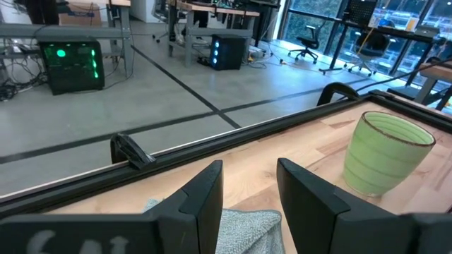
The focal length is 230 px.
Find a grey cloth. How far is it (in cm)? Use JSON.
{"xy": [250, 235], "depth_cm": 22.7}
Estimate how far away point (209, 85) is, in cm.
300.4
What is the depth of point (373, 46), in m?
3.94
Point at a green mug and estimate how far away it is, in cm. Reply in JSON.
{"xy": [391, 144], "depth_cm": 27.8}
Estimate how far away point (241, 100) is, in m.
2.75
